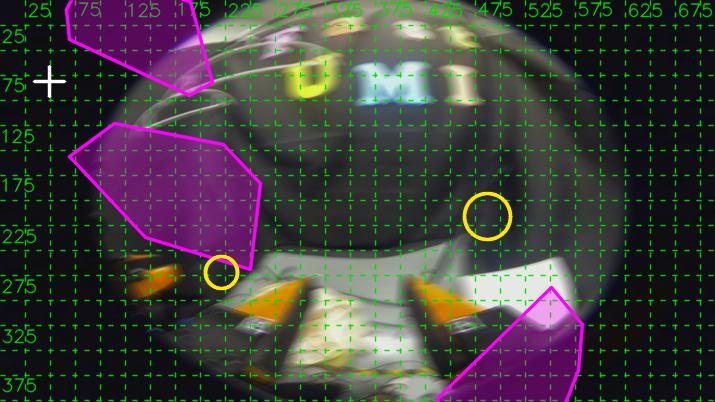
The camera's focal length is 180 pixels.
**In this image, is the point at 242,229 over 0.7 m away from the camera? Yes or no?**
yes

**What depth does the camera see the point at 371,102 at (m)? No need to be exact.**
0.72 m

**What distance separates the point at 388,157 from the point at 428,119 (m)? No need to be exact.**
0.31 m

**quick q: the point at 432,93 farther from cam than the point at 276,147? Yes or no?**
no

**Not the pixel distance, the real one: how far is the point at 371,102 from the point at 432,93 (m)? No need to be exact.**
0.31 m

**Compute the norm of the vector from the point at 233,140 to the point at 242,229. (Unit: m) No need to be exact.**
0.63 m

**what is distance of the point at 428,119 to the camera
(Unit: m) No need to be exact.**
0.74 m

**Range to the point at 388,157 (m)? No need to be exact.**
0.87 m

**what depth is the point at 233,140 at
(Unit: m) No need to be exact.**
0.78 m

